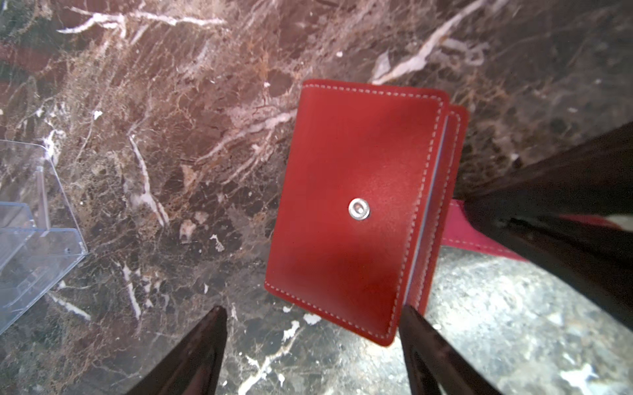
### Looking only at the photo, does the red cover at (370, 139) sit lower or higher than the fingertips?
Higher

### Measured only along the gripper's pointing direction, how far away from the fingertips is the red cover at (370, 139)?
35mm

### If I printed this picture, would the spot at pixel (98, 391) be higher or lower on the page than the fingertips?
Lower

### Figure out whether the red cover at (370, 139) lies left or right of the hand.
Right

